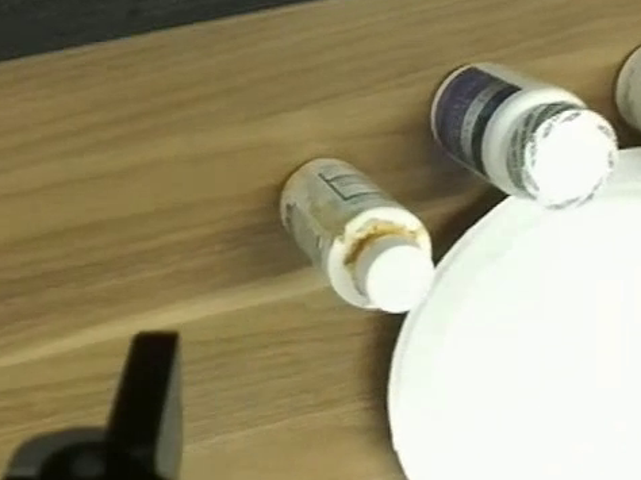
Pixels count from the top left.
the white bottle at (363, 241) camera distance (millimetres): 371
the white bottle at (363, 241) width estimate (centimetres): 3.8
